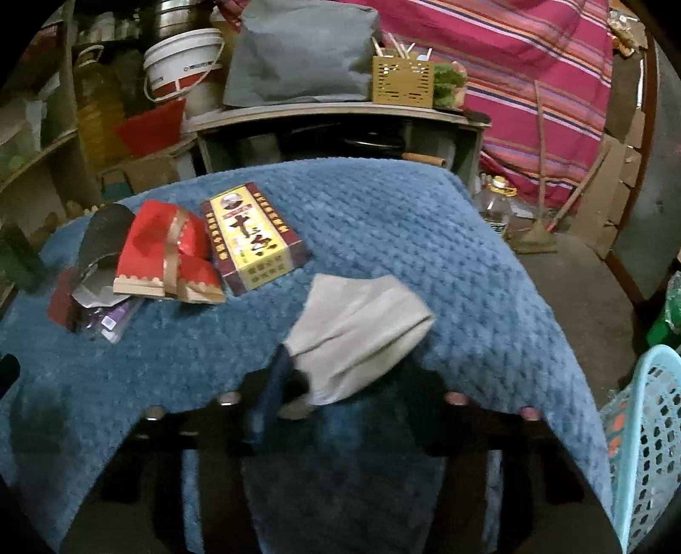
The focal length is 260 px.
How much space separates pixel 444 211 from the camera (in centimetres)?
22.4

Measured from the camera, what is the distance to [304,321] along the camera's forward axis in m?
0.127

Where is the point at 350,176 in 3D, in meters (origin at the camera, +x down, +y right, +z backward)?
(-0.115, 0.010, -0.275)

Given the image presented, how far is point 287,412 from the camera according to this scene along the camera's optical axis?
0.106 m

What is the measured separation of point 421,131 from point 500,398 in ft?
2.400

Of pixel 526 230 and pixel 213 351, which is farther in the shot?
pixel 526 230

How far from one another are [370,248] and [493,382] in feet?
0.408

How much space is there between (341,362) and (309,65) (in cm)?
70.0

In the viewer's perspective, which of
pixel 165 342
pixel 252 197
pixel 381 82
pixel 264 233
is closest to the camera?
pixel 165 342

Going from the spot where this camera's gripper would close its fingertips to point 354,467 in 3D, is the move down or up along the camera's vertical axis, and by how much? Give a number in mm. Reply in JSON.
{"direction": "down", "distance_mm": 44}

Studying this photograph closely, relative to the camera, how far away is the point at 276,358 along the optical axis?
0.099 meters

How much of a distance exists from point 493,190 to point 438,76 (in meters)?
0.448

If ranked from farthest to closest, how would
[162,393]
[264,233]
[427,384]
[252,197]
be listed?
1. [252,197]
2. [264,233]
3. [162,393]
4. [427,384]

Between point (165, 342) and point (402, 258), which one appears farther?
point (402, 258)

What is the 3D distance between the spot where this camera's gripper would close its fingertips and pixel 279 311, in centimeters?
5.0

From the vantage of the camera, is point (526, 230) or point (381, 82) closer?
point (381, 82)

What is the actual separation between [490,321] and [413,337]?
0.212 feet

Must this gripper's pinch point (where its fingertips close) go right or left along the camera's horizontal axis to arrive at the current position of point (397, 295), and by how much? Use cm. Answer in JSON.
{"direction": "right", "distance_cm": 2.6}

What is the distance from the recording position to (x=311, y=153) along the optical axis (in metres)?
0.737

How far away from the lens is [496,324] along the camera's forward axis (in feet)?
0.449

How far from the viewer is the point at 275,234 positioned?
0.591 feet

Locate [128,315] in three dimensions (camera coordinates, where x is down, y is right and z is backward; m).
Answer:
(0.028, -0.164, -0.151)

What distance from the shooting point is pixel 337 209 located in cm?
23.3

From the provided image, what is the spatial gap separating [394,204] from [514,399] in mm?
189

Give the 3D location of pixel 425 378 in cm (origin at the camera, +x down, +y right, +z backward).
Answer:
(3.6, 3.1, -8.8)

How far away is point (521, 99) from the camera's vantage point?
72.0 cm

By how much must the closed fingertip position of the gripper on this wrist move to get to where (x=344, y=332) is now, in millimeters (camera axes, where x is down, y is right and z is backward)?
(-14, 0, 16)
